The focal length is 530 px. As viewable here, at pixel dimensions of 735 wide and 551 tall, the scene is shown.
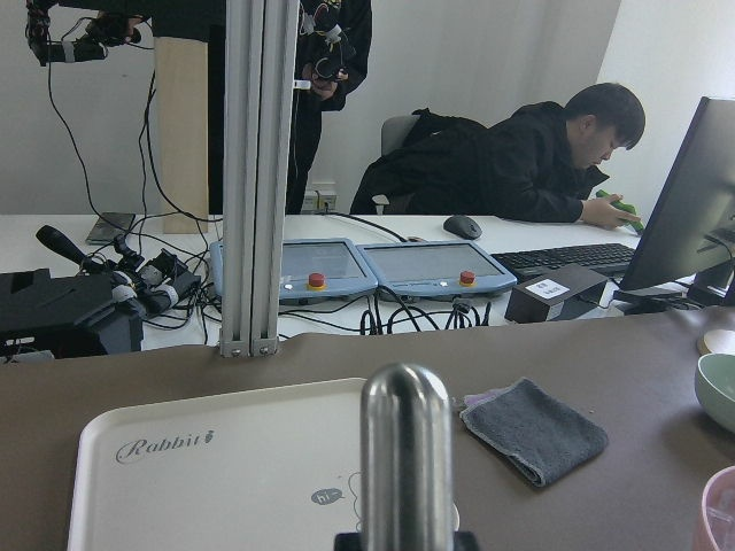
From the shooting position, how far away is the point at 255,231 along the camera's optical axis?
56.7 centimetres

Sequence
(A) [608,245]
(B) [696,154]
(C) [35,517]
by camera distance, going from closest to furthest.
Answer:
(C) [35,517] < (B) [696,154] < (A) [608,245]

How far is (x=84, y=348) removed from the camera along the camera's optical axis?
0.640 meters

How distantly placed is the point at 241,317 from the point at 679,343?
0.650 metres

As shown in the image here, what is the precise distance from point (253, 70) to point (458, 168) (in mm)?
1357

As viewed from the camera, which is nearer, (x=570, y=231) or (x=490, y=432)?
(x=490, y=432)

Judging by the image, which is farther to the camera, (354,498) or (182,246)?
(182,246)

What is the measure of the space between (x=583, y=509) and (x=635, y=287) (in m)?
0.502

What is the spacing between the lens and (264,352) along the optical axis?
2.100 feet

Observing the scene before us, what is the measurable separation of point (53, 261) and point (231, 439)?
68.0 centimetres

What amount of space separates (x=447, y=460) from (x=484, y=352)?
0.627 meters

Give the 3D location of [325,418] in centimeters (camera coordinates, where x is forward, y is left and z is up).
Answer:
(56.1, 4.5, -14.7)

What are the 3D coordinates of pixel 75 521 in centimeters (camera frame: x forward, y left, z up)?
(41.0, 22.6, -18.8)

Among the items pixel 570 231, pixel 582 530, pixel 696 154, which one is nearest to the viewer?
pixel 582 530

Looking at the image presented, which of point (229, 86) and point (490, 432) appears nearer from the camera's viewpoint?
point (229, 86)

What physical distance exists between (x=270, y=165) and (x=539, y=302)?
60.7cm

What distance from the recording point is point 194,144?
3.558 feet

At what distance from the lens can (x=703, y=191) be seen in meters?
0.854

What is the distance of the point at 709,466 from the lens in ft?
1.885

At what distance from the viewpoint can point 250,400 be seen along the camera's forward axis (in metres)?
0.566

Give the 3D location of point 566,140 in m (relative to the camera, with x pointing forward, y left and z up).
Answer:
(1.677, -0.624, 0.434)

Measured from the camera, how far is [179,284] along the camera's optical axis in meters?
0.916

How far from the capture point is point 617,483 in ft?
1.754
